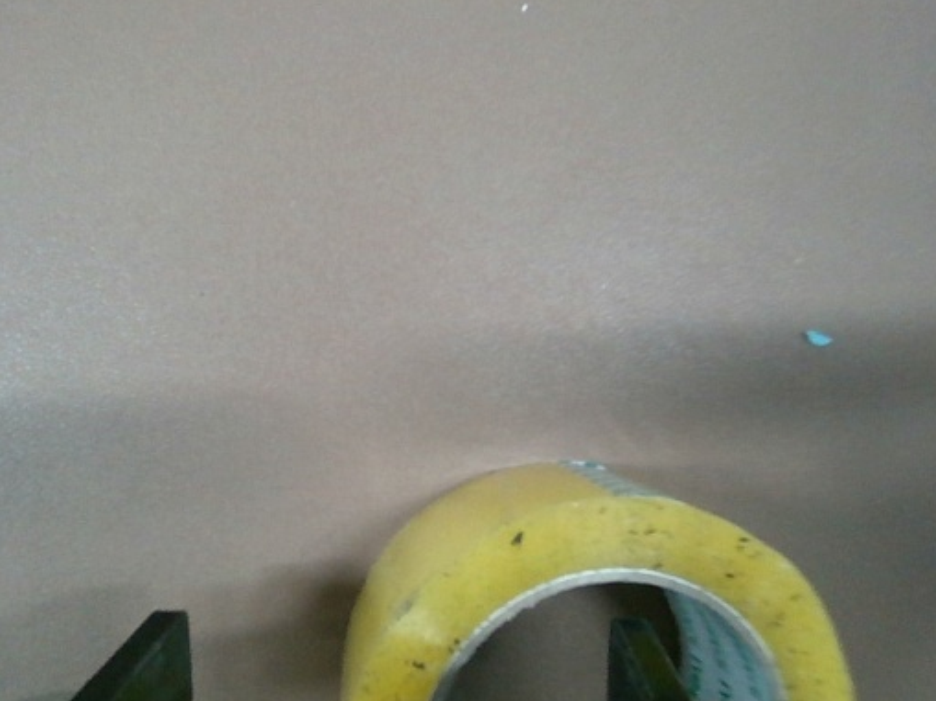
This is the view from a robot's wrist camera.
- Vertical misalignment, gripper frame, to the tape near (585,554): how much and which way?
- up by 0.032 m
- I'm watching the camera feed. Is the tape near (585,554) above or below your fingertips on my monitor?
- above
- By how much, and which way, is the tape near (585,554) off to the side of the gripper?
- right by 0.038 m
